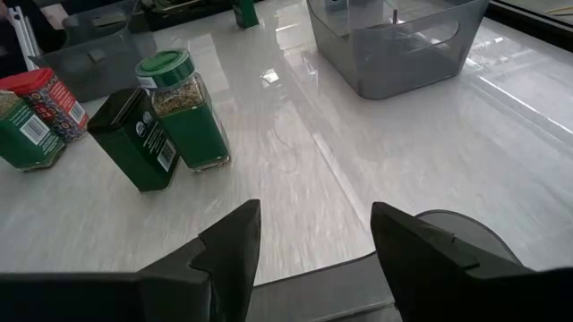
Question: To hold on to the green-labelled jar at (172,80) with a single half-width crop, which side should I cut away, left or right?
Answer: right

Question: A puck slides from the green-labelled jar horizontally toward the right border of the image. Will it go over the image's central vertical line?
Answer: yes

